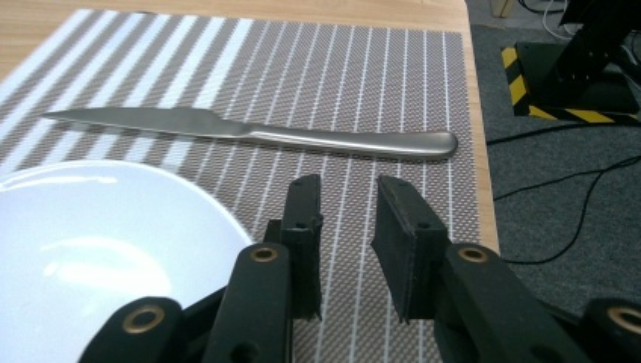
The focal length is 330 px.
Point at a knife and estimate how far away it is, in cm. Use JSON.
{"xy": [250, 132], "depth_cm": 18.0}
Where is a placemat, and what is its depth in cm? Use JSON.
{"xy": [340, 74], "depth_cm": 21.0}
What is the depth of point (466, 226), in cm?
15.1
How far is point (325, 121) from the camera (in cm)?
18.8
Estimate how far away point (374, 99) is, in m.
0.196
